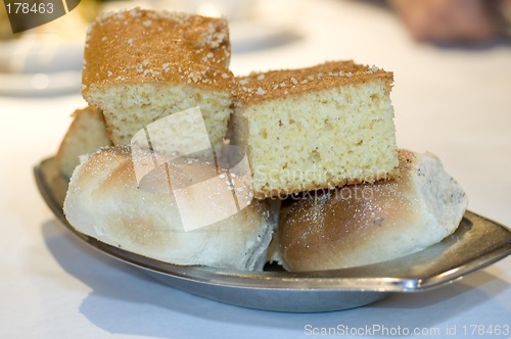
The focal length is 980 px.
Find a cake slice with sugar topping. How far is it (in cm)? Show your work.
Pixel: (316, 127)
Opposite edges: (230, 135), (391, 120)
Apparent span = √((391 - 230)² + (135 - 120)²) = 162 px
Physical span ≈ 6.8 cm
Depth = focal length × physical span / apparent span = 980 × 6.8 / 162 = 41.1 cm
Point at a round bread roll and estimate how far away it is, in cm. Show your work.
Pixel: (159, 215)
Opposite edges: (70, 183), (266, 248)
Apparent span = √((266 - 70)² + (248 - 183)²) = 206 px
Physical span ≈ 8.5 cm
Depth = focal length × physical span / apparent span = 980 × 8.5 / 206 = 40.4 cm
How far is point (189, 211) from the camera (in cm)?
39.7
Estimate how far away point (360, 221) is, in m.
0.399
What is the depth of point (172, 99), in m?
0.427
